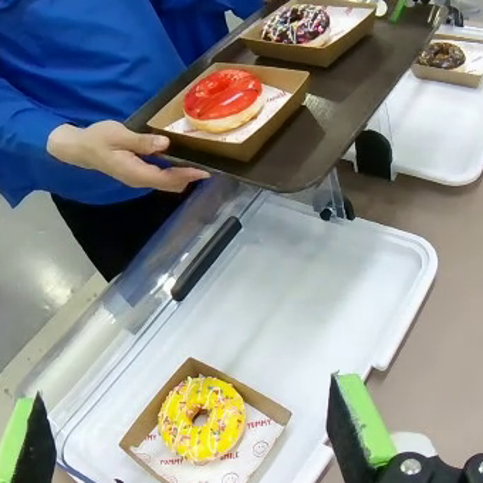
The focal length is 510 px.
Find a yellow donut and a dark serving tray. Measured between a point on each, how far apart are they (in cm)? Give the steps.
Yellow donut: at (215, 397), depth ~ 52.3 cm
Dark serving tray: at (350, 90), depth ~ 51.4 cm
Offset across the image ~ 35.7 cm
Depth offset = 52.3 - 51.4 = 0.9 cm
Distance = sqrt(offset across the image**2 + depth offset**2) = sqrt(35.7**2 + 0.9**2) = 35.7 cm
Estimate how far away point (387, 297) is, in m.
0.56
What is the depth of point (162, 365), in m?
0.61
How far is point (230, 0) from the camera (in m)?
0.78
